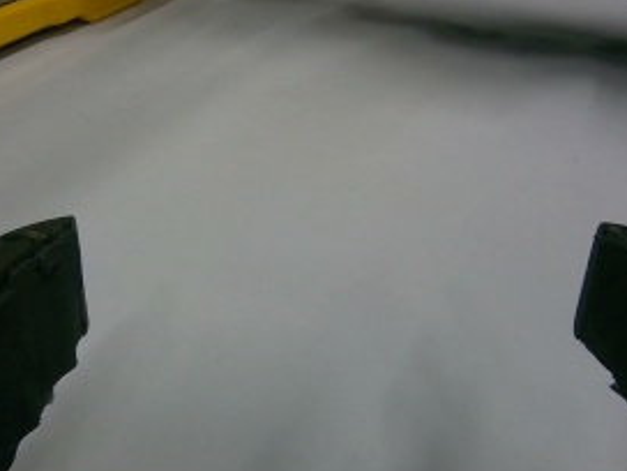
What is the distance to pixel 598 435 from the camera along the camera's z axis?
0.479 feet

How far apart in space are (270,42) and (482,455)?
0.850ft

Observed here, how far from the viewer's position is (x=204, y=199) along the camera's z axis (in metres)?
0.20

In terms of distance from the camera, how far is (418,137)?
0.807 feet

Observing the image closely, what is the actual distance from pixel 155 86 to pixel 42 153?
7.5 cm

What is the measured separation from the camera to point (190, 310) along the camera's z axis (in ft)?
0.53

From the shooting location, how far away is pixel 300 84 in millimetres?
275

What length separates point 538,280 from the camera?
0.608 feet

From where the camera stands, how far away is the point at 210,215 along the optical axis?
0.640ft

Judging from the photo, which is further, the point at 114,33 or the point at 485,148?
the point at 114,33

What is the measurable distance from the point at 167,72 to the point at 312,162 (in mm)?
112

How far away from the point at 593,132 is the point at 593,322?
8.32 inches

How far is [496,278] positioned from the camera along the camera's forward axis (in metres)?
0.18

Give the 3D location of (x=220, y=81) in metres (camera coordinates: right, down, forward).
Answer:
(-0.052, -0.085, 0.271)

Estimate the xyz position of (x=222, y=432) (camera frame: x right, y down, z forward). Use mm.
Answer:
(-25, 54, 136)

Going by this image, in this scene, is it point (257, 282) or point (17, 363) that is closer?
point (17, 363)

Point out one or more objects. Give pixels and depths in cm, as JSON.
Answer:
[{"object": "white table", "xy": [291, 174], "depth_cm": 21.8}]

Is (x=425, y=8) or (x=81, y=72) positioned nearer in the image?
(x=81, y=72)
